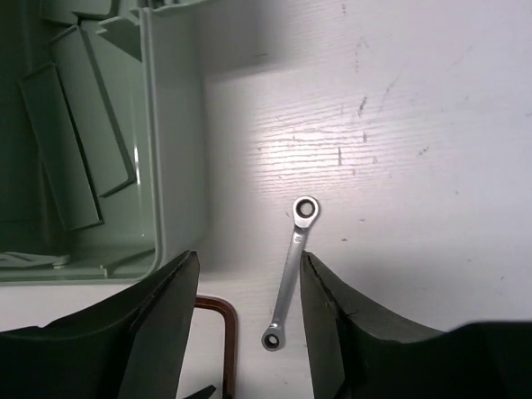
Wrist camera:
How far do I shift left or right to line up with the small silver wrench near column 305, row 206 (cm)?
4.1 cm to the right
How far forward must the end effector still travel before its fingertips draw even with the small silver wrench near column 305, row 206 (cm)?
11.7 cm
